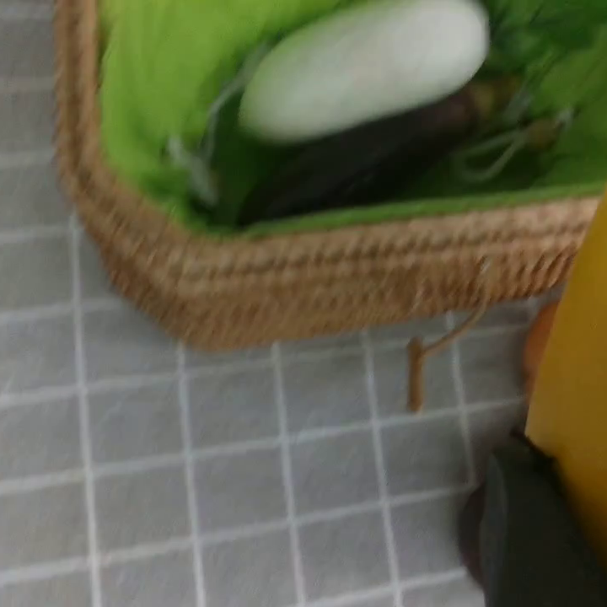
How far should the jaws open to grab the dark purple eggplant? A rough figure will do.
4 centimetres.
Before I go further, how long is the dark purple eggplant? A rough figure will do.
14 centimetres.
